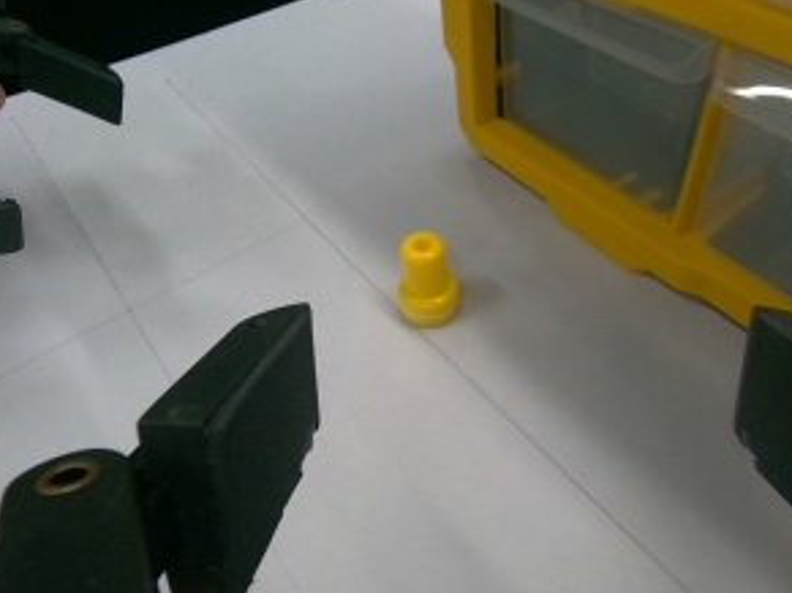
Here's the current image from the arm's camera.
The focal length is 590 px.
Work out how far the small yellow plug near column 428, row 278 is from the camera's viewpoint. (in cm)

about 23 centimeters

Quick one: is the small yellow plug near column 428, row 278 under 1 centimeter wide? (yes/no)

no

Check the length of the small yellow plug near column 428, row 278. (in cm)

about 4 centimeters

